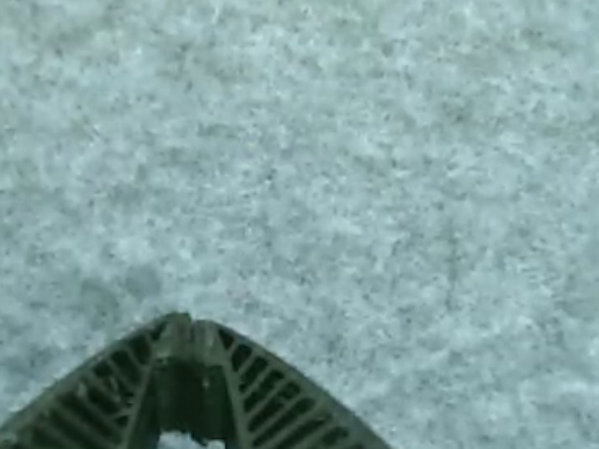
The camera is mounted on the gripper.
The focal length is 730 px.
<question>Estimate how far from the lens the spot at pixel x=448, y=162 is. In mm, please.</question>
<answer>~158 millimetres</answer>
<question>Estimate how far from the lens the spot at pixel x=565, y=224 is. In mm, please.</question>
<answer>~160 millimetres</answer>
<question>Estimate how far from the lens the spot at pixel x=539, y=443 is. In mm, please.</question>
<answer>~150 millimetres</answer>
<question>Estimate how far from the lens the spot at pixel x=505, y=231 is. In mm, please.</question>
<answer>~157 millimetres</answer>
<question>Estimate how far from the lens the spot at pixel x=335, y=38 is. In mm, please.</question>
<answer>~158 millimetres</answer>
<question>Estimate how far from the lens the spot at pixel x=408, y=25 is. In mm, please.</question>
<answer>~162 millimetres</answer>
